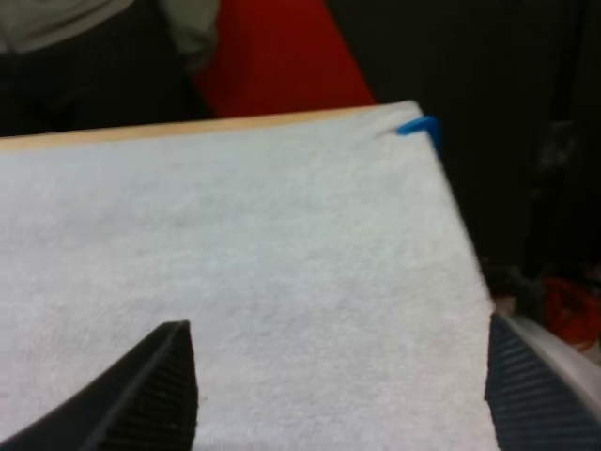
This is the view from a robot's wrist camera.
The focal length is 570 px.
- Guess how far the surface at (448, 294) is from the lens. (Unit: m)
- approx. 0.504 m
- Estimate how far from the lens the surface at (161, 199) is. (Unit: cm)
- approx. 65.5 cm
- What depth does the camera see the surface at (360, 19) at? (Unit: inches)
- approx. 37.8 in
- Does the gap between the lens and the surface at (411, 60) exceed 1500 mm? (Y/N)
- N
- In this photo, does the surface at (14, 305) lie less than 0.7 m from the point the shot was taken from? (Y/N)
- Y
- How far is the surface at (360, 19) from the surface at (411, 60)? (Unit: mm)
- approx. 115 mm
